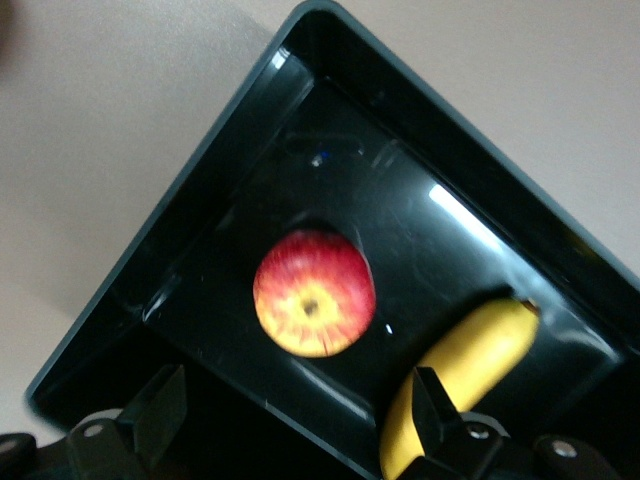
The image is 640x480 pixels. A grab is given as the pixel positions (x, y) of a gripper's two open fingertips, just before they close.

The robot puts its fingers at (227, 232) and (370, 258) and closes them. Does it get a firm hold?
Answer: No

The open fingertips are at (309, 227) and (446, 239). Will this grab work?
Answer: No

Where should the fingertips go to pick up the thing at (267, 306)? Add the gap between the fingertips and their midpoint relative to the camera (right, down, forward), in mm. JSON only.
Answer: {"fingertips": [[243, 274], [387, 294]], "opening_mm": 90, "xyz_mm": [-5, 25, 241]}

